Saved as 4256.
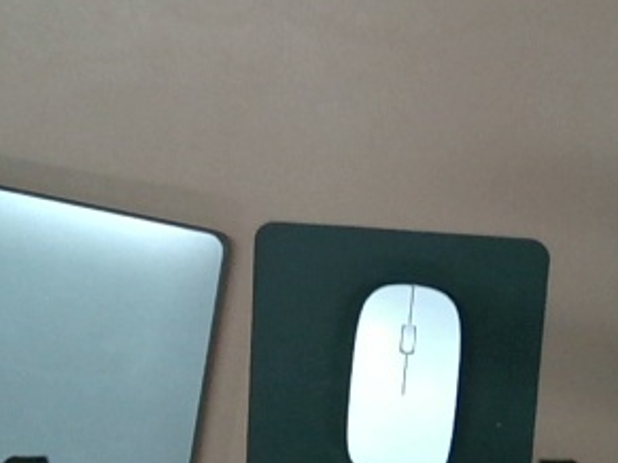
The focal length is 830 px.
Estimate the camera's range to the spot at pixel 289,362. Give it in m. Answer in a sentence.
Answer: Measured from the camera, the spot at pixel 289,362 is 0.479m away.
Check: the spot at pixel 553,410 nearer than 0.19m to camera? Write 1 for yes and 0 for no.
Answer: 0
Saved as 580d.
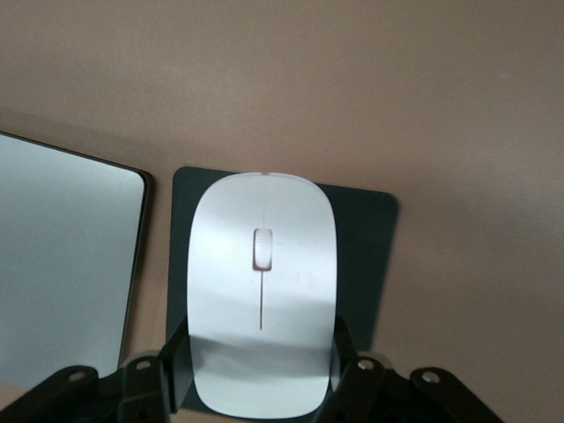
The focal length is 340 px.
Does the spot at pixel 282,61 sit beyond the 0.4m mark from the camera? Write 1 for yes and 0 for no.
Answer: 0
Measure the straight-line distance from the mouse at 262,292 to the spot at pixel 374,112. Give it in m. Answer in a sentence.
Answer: The direct distance between the mouse at 262,292 and the spot at pixel 374,112 works out to 0.155m.
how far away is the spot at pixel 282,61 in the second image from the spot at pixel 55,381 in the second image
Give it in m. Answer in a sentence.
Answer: The straight-line distance between the spot at pixel 55,381 in the second image and the spot at pixel 282,61 in the second image is 0.212m.
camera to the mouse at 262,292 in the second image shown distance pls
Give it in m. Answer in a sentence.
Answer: Relative to the camera, the mouse at 262,292 in the second image shown sits at a depth of 0.138m.
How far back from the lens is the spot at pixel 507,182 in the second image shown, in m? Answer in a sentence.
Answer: The camera is separated from the spot at pixel 507,182 in the second image shown by 0.233m.
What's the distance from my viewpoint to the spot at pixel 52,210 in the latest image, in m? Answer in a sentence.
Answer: From the lens, the spot at pixel 52,210 in the latest image is about 0.259m away.
